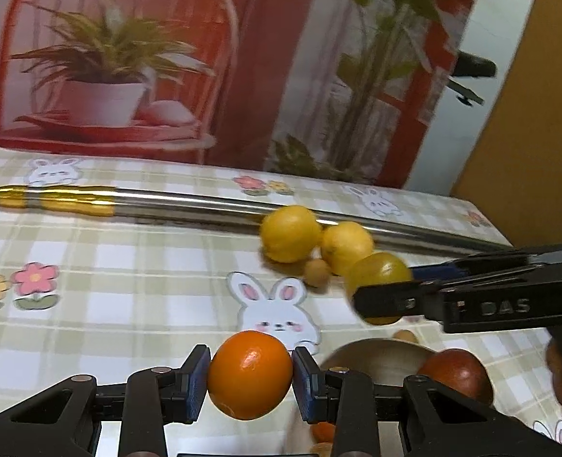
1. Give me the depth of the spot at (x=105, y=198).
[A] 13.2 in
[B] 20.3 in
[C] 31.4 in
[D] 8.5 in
A
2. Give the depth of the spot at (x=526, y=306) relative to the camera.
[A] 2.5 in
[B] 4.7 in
B
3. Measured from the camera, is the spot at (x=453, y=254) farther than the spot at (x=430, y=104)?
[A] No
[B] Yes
A
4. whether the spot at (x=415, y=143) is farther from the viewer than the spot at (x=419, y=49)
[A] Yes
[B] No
A
